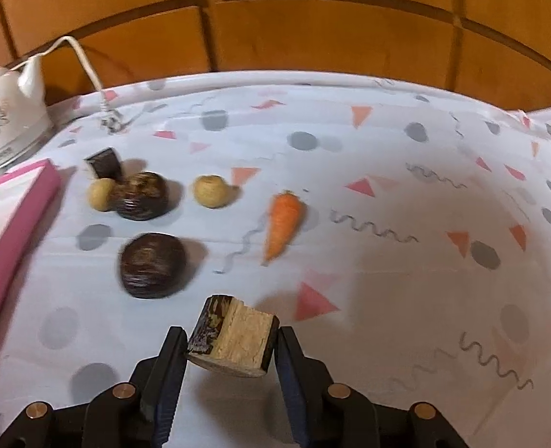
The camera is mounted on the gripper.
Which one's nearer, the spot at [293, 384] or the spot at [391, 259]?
the spot at [293, 384]

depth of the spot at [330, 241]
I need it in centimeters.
20.4 centimetres

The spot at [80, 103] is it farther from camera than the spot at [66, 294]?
yes

